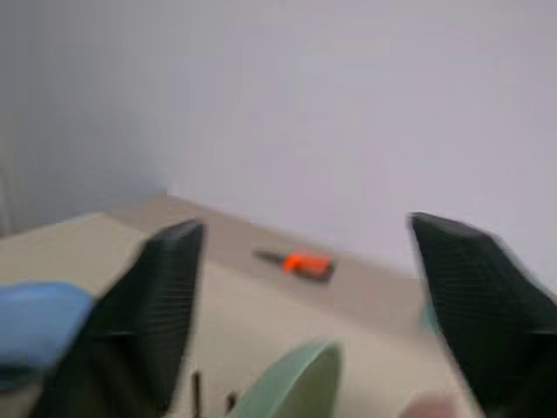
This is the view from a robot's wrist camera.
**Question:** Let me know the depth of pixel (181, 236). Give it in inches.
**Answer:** 3.2 inches

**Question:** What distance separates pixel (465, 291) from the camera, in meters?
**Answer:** 0.072 meters

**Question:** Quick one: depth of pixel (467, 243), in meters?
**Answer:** 0.073 meters

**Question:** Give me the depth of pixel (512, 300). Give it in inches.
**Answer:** 2.4 inches

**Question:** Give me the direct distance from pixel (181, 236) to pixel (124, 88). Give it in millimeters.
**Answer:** 930 millimeters

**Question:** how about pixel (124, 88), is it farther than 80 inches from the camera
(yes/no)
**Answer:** no

